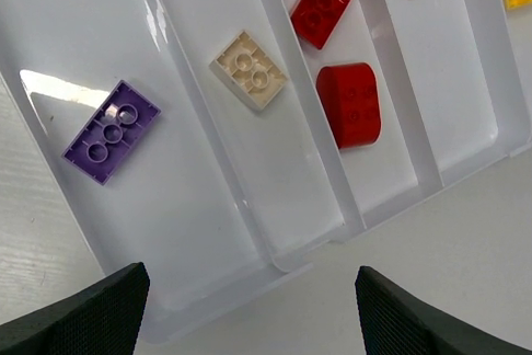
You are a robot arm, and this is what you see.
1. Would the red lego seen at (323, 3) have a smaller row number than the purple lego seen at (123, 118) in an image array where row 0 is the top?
Yes.
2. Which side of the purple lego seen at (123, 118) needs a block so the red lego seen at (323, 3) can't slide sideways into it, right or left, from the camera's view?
Right.
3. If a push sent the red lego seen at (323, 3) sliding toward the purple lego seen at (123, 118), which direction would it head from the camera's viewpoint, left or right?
Left.
